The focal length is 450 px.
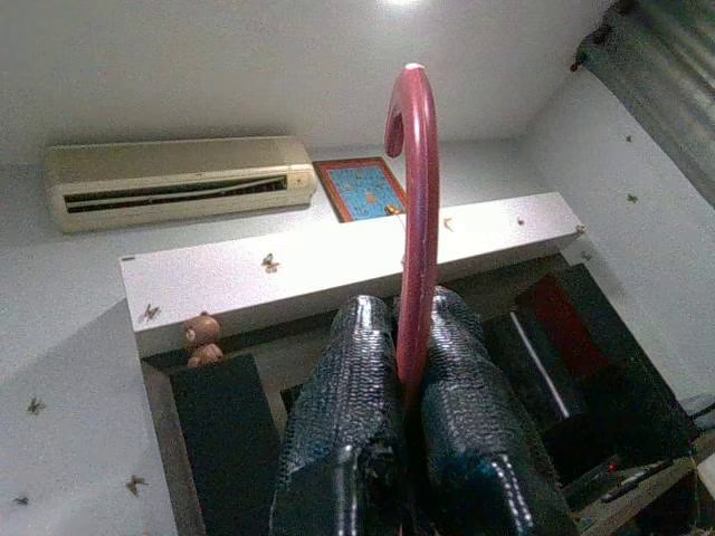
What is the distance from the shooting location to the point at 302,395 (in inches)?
2.51

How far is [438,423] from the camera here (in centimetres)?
6.0

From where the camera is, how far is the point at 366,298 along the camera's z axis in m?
0.083

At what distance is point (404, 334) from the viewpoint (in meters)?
0.067

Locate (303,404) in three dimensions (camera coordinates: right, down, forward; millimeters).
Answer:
(-8, 20, 62)

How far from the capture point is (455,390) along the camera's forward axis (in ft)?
0.204

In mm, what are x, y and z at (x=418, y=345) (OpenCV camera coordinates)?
(9, 12, 67)

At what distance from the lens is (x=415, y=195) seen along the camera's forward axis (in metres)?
0.066

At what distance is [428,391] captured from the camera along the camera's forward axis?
0.212 ft

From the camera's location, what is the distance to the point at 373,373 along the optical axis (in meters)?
0.063

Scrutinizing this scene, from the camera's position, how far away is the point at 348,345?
68mm
